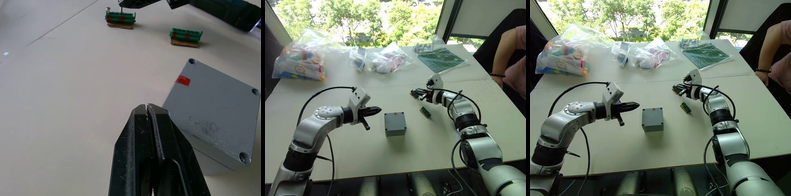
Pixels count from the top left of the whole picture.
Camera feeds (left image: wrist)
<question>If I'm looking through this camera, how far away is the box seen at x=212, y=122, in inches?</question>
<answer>5 inches</answer>
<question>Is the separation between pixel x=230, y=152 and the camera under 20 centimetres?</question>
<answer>yes</answer>
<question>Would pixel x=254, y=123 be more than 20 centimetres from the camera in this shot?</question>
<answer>no</answer>
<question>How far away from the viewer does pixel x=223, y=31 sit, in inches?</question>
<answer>11 inches</answer>
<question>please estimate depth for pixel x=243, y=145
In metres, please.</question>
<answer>0.11 metres</answer>
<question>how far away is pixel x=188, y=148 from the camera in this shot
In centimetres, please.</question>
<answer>6 centimetres</answer>
